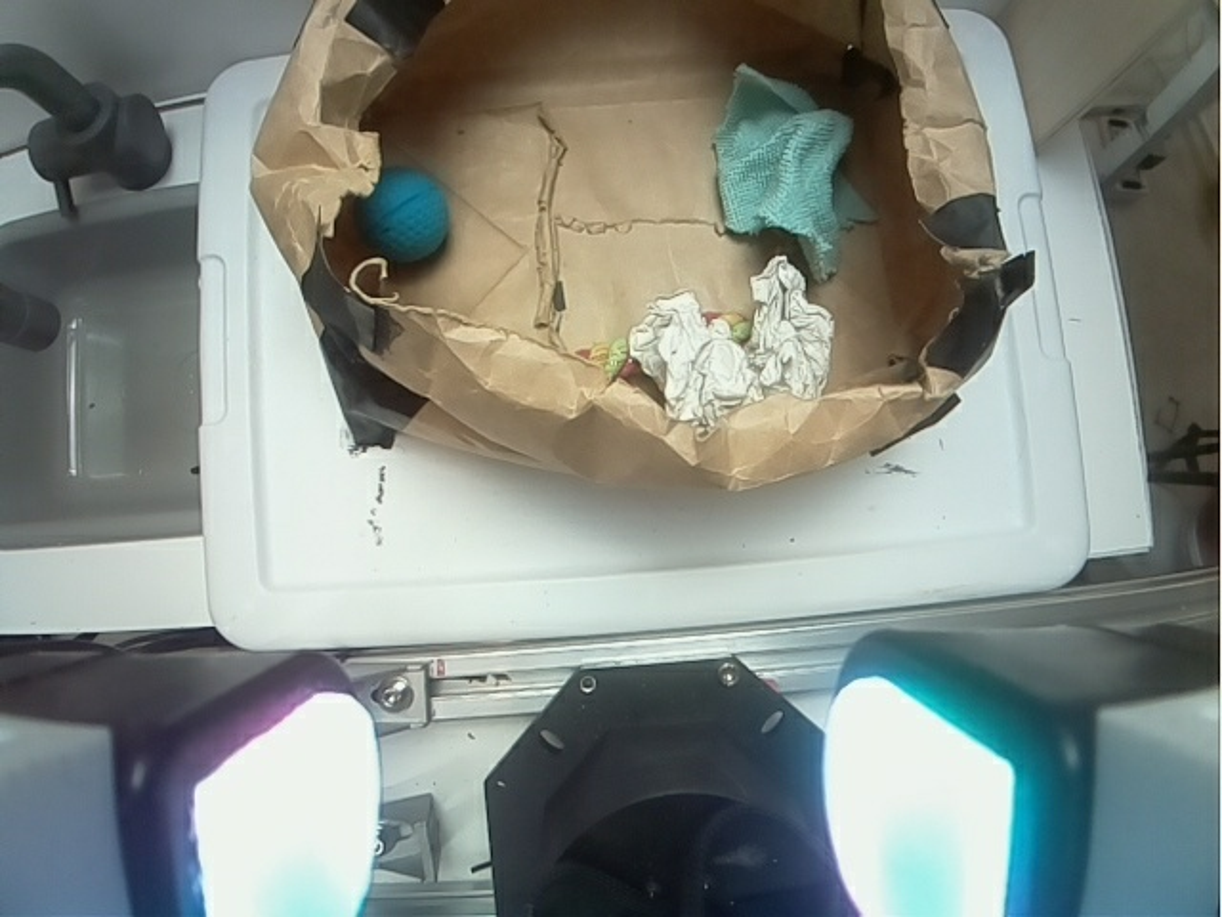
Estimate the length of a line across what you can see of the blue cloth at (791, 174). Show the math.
Physical size ≈ 8.3 cm
Edges: (716, 133), (872, 218)
Apparent size = sqrt((872 - 716)^2 + (218 - 133)^2) = 178 px
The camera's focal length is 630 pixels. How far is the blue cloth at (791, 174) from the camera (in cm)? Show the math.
Distance = focal length * physical size / apparent size = 630 * 8.3 / 178 = 29.4 cm
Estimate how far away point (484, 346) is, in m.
0.189
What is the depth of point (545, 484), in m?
0.298
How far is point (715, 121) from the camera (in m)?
0.304
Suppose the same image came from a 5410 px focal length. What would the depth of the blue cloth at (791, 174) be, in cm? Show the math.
Distance = focal length * physical size / apparent size = 5410 * 8.3 / 178 = 252.3 cm
